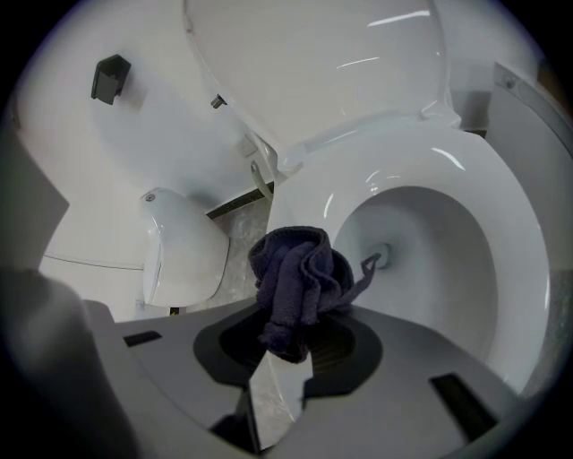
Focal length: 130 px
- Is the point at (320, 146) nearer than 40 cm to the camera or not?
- Yes
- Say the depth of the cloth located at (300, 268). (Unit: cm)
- 9.0 cm
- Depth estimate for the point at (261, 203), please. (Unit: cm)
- 91.4 cm
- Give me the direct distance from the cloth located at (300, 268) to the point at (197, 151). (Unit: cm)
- 80.2 cm
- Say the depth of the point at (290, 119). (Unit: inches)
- 7.3 in
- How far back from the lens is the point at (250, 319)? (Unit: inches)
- 2.7 in
